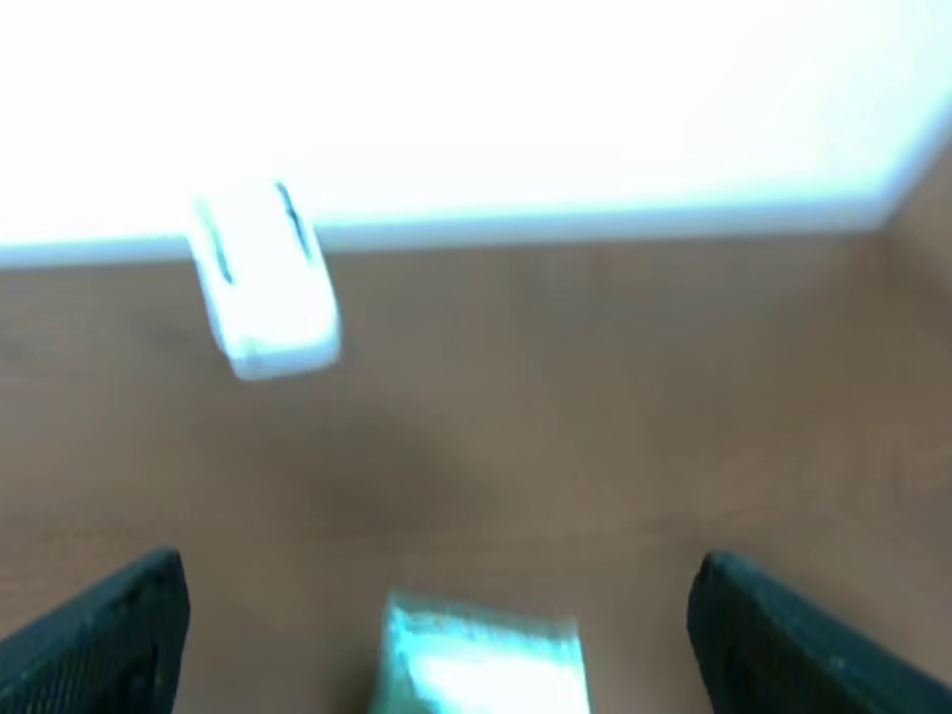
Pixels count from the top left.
### For alignment with the pale green packet at <480, 661>, how much vertical motion in the tool frame does the gripper need?
down 9.7 inches

### For the next grasp on the pale green packet at <480, 661>, shift left or shift right?
right

### How far does the hand have to reach forward to get level with the pale green packet at <480, 661>?
~7.2 inches

